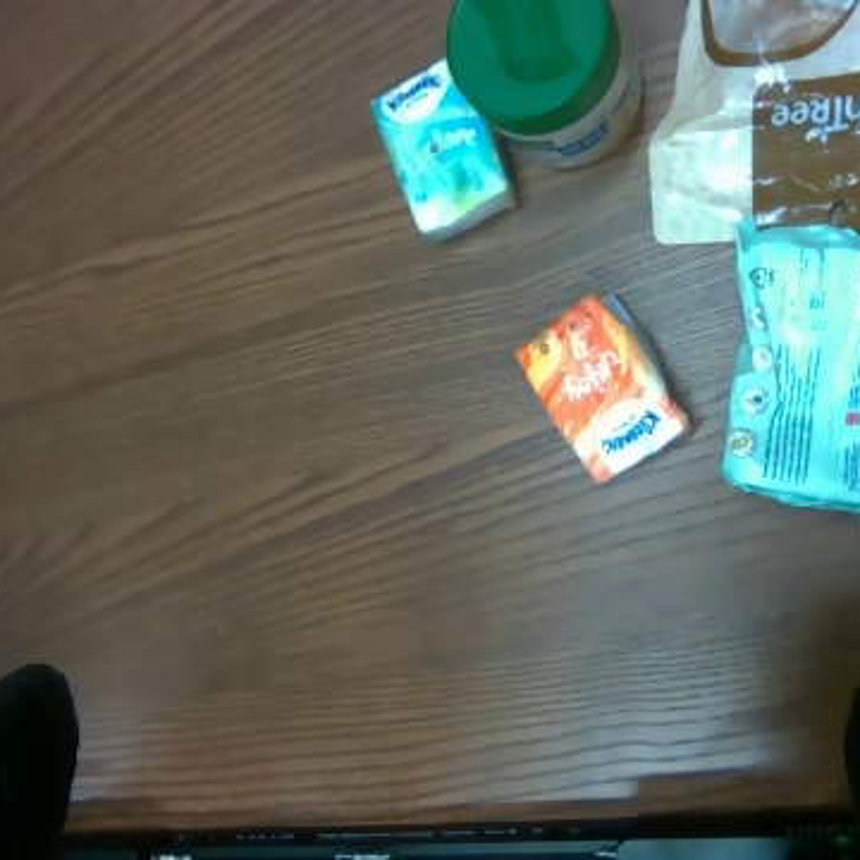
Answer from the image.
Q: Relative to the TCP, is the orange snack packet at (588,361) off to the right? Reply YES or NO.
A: YES
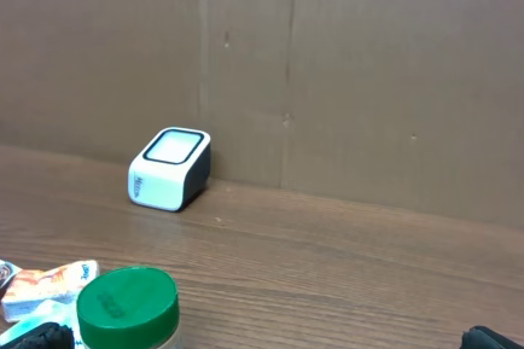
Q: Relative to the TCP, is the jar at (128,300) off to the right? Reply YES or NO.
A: NO
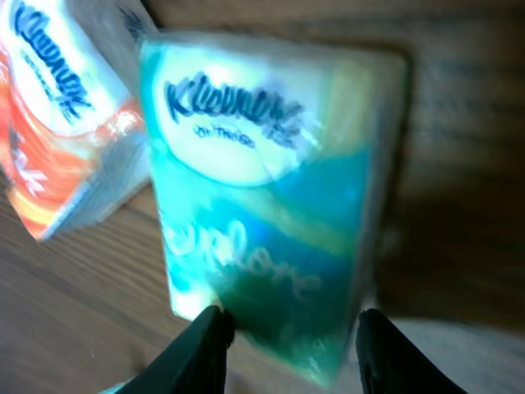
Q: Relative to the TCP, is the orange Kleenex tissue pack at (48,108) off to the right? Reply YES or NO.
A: NO
